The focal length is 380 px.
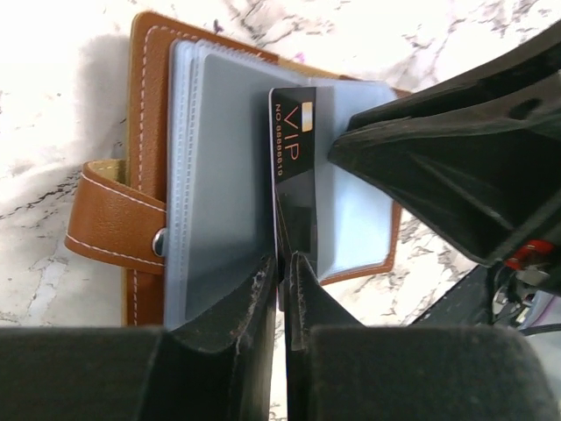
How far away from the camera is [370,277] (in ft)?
0.76

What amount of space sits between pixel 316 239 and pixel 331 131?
4.8 centimetres

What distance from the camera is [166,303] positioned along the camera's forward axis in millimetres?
123

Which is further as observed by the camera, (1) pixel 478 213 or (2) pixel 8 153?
(1) pixel 478 213

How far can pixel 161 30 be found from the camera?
108 millimetres

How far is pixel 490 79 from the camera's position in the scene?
0.13m

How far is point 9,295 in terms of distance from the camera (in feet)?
0.39

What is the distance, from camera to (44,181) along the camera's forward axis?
0.12m

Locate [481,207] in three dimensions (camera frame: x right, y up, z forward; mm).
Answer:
(75, 1, 137)

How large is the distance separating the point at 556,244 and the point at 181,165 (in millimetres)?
130

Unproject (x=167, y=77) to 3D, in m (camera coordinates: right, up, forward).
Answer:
(-0.033, 0.039, 0.112)

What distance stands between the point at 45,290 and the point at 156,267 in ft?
0.12

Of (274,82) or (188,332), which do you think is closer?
(188,332)

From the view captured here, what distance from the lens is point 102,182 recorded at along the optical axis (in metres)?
0.10

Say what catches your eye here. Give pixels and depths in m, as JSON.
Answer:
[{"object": "black credit card marked VIP", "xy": [294, 167], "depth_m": 0.148}]

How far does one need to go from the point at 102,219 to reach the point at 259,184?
5.5 centimetres

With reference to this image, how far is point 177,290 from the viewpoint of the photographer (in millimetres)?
124

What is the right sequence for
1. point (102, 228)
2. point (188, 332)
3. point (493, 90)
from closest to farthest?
point (188, 332), point (102, 228), point (493, 90)
